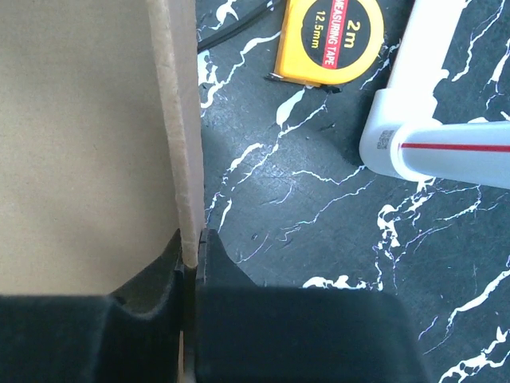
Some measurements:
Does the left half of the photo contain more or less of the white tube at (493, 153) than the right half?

less

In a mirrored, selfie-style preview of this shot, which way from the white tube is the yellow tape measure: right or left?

right

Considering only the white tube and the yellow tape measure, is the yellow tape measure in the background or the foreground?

the background

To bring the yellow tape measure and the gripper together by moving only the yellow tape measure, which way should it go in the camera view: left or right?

left

